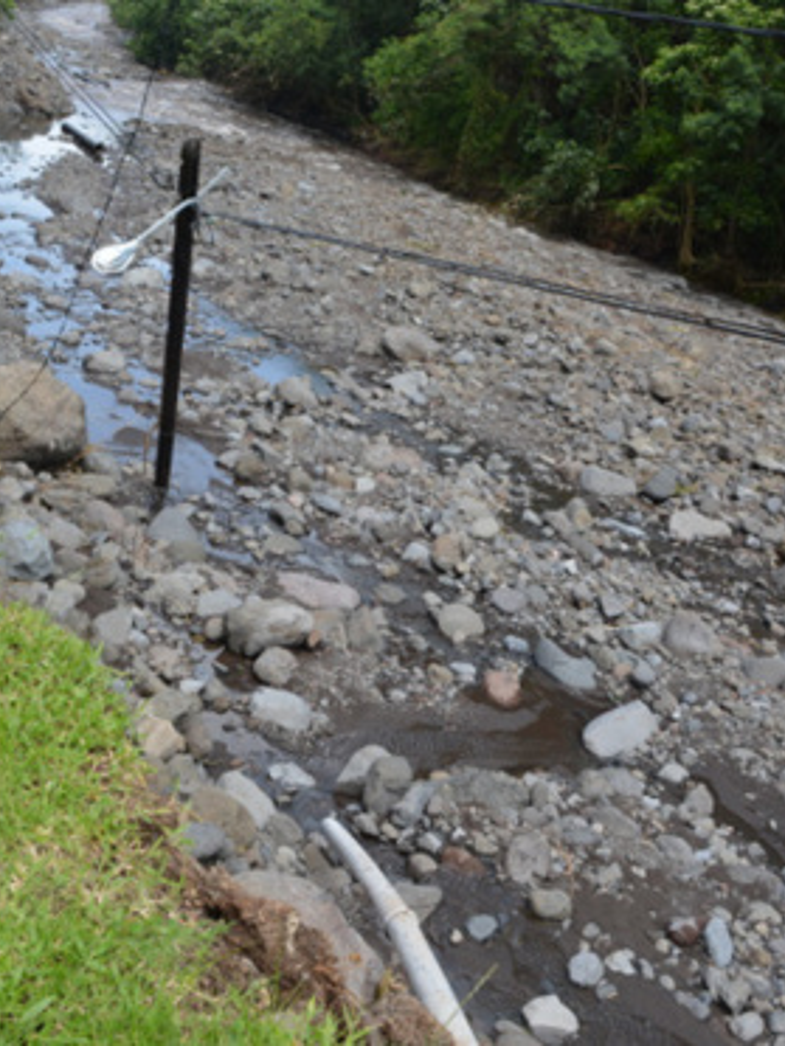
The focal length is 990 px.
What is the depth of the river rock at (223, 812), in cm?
455.1
